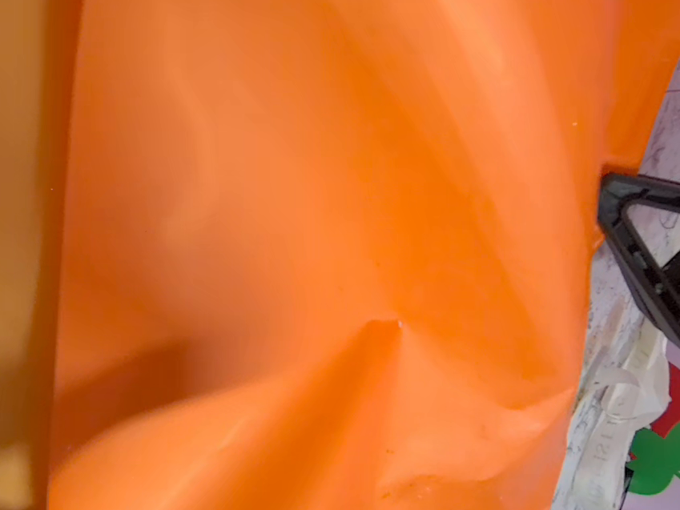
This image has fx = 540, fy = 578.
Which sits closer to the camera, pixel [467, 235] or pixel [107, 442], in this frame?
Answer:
Pixel [107, 442], by the look of it.
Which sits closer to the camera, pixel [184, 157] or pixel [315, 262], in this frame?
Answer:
Pixel [184, 157], by the look of it.
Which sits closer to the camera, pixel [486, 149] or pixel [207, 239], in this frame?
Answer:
Pixel [207, 239], by the look of it.
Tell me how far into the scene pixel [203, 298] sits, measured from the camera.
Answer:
Roughly 9.8 centimeters from the viewpoint.
